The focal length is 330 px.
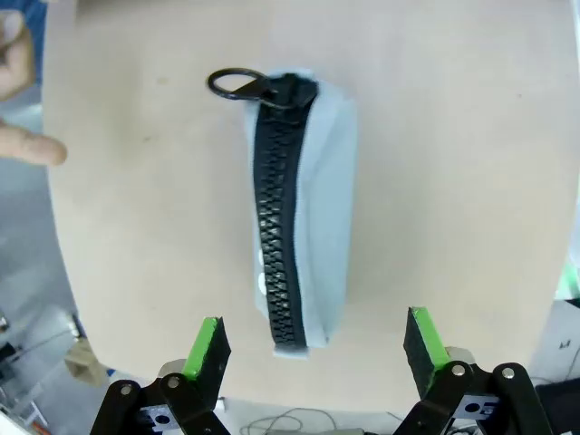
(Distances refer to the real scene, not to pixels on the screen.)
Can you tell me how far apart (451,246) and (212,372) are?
24.7 cm

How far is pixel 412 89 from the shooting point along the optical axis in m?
0.246

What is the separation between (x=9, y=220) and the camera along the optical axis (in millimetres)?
1492

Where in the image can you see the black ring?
[232, 84]

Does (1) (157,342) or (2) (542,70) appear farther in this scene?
(1) (157,342)

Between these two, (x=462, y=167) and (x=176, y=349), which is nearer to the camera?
(x=462, y=167)

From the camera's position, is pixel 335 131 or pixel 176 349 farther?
pixel 176 349

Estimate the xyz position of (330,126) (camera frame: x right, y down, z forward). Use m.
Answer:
(0.024, -0.059, 0.194)

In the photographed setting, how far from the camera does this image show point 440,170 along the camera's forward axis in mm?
261

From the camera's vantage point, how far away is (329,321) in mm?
262

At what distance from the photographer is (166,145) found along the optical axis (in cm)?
29.3

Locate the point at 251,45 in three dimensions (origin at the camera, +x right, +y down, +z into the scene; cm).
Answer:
(-3.4, -15.3, 25.6)

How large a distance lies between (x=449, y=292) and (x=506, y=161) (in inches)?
5.34

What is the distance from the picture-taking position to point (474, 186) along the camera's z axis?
260 mm

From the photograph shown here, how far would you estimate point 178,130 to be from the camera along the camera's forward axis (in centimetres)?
28.7

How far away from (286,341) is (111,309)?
26.1 cm

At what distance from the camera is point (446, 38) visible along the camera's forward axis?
0.227m

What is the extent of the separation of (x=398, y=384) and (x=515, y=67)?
35.1 cm

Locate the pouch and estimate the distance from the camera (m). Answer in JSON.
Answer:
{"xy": [304, 209], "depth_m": 0.203}
